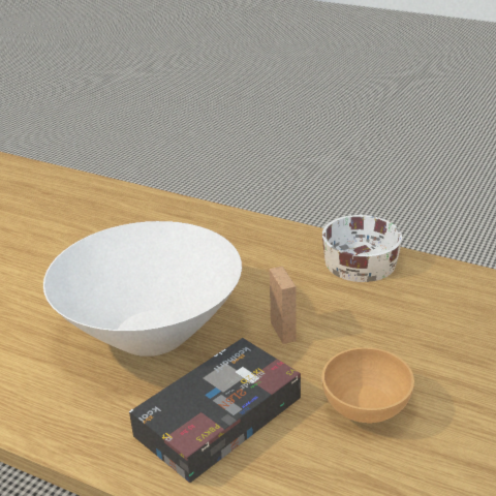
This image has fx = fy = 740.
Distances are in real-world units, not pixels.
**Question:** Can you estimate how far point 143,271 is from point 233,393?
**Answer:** 0.28 metres.

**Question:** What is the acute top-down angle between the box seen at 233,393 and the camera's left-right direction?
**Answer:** 44 deg.

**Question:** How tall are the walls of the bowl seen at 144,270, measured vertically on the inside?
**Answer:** 0.10 metres.

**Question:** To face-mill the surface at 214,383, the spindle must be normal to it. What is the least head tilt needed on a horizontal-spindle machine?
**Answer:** 90 deg.

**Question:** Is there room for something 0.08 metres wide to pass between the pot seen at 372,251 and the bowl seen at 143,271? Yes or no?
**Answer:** Yes.

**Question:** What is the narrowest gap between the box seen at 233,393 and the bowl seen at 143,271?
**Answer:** 0.04 metres.

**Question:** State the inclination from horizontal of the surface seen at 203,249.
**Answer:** 56 deg.

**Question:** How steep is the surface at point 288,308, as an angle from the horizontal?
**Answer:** 90 deg.

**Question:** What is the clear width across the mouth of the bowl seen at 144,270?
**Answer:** 0.25 metres.

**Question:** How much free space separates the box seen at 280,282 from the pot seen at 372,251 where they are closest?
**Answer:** 0.13 metres.

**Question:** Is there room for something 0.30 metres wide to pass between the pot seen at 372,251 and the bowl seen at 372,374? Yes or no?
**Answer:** No.

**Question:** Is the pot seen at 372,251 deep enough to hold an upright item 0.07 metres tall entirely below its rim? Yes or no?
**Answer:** No.

